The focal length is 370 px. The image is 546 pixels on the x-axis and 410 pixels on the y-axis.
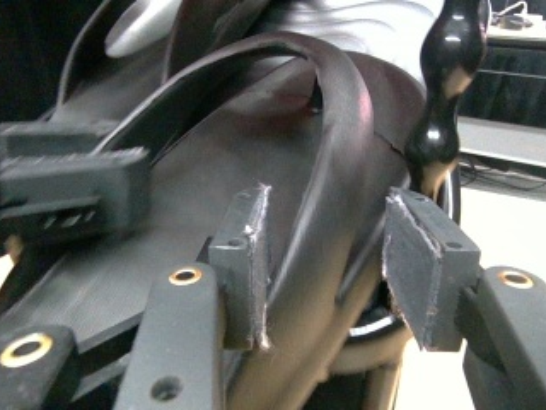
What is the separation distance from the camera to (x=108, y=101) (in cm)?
23.9

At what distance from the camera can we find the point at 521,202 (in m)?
0.42

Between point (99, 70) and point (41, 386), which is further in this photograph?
point (99, 70)

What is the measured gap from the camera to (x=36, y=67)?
120.1cm

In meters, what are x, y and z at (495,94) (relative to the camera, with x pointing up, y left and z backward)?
(0.485, -0.981, -1.561)

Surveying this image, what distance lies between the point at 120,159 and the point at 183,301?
0.157ft

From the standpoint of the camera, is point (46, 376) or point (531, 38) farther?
point (531, 38)

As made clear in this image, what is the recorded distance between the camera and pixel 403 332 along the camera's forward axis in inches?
5.50

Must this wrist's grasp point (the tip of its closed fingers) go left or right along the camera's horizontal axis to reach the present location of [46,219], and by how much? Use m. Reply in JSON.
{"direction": "left", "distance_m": 0.078}

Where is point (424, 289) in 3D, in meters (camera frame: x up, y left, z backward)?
(-0.018, -0.032, -0.075)

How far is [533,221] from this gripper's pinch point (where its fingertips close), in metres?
0.38

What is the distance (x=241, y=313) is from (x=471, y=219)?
0.39 metres

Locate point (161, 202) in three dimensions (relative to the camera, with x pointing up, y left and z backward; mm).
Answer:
(1, 50, -171)

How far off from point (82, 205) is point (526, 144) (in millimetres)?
1722

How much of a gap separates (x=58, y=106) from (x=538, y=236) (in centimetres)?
43.3

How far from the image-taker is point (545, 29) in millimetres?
912

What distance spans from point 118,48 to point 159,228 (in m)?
0.17

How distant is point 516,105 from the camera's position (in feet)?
5.05

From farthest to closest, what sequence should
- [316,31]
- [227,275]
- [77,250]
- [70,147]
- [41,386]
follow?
1. [316,31]
2. [77,250]
3. [70,147]
4. [227,275]
5. [41,386]

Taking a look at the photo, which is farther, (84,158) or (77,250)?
(77,250)

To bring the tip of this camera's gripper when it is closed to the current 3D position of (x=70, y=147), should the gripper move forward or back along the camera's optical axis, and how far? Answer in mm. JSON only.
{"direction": "forward", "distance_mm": 20}

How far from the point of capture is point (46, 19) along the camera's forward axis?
118.1 cm

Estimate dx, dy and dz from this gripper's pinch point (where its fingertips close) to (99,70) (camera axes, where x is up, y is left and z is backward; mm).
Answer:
(98, 134, -148)

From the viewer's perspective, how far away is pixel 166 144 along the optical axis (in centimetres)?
19.3

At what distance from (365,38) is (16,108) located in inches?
50.39

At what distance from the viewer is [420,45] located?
0.24m

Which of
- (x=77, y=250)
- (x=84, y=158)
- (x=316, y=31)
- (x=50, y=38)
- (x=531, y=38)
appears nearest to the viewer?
(x=84, y=158)
